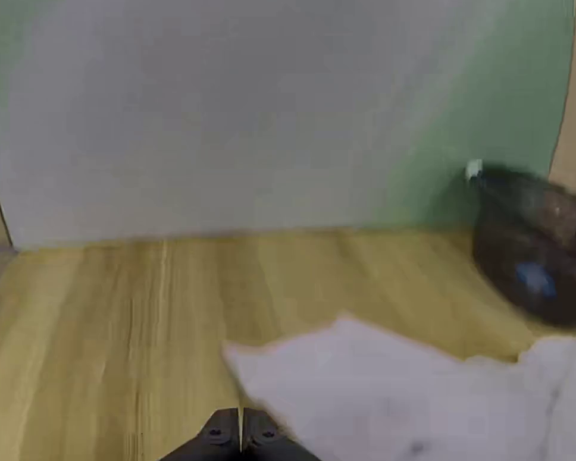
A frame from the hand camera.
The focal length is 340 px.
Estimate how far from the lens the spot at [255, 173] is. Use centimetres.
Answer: about 52.3 centimetres
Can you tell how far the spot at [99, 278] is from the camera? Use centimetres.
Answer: about 42.4 centimetres
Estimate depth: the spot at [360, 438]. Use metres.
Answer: about 0.268 metres
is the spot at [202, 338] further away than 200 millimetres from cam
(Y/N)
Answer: Y
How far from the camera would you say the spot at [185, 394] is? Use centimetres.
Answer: about 29.5 centimetres
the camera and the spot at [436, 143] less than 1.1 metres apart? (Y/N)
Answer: Y
